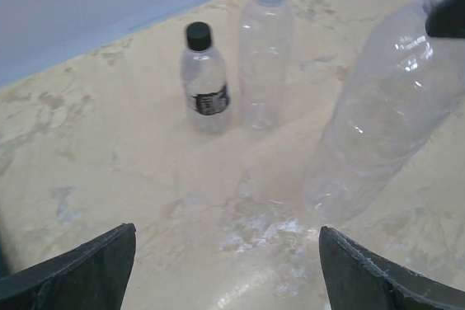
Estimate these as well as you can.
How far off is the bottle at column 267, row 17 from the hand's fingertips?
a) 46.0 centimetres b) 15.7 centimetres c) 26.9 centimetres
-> c
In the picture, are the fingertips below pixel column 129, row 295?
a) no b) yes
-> a
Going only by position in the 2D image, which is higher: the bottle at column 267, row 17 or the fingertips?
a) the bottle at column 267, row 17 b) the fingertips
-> a
